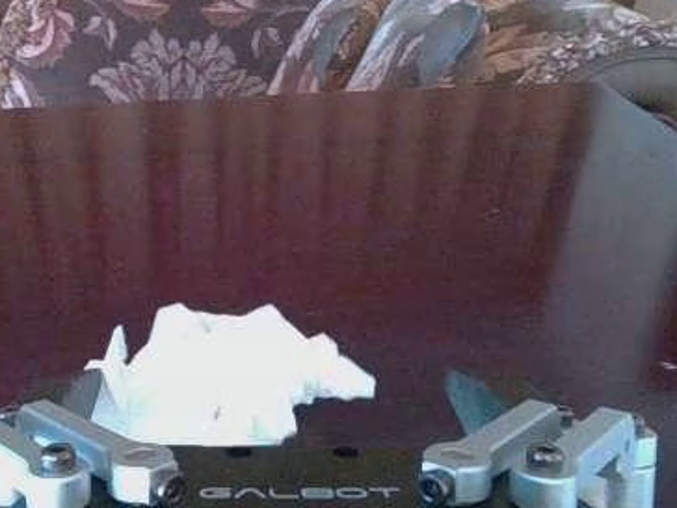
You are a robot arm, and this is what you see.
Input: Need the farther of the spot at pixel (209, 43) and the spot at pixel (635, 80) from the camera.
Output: the spot at pixel (209, 43)
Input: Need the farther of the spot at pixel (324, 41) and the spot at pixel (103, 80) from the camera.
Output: the spot at pixel (103, 80)
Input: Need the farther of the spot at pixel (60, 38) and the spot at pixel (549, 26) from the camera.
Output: the spot at pixel (60, 38)
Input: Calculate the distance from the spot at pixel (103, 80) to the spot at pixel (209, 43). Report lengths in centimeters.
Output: ~20.0 cm
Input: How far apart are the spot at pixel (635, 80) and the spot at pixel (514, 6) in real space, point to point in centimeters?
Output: ~21.5 cm
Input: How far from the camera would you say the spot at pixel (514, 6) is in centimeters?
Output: ~100.6 cm
